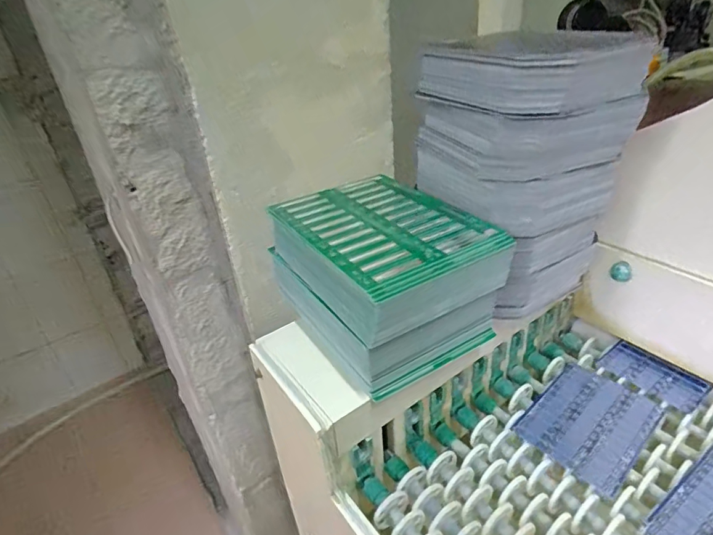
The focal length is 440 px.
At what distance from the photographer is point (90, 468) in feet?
6.028

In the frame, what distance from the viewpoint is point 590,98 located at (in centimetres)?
37.2

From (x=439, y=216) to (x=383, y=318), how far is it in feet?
0.477

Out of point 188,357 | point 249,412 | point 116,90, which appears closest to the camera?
point 116,90

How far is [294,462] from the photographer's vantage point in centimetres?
97.8

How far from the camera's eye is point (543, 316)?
593 millimetres

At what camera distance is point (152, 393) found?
2.034 m

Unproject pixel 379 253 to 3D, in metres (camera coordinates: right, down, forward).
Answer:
(0.021, -0.013, 0.399)

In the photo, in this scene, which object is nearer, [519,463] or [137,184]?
[519,463]

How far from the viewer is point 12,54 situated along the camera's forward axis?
186.0 centimetres

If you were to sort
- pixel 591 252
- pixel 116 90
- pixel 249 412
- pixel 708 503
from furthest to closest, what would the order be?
1. pixel 249 412
2. pixel 116 90
3. pixel 591 252
4. pixel 708 503

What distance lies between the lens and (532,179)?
1.327 ft

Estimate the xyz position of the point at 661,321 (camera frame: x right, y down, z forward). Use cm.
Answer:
(37.7, 6.7, 54.7)

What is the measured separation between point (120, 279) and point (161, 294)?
1.630 m

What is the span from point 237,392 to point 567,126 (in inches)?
29.05

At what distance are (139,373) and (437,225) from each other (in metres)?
2.132

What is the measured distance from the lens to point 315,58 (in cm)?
67.6

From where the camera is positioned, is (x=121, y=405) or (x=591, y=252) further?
(x=121, y=405)

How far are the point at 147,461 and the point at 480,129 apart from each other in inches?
75.76

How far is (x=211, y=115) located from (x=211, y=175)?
0.284 feet

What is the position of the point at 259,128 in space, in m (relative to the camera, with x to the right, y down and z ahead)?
(-0.149, -0.214, 0.680)

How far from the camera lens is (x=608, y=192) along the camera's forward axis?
0.454 meters

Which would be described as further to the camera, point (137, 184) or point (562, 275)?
point (137, 184)
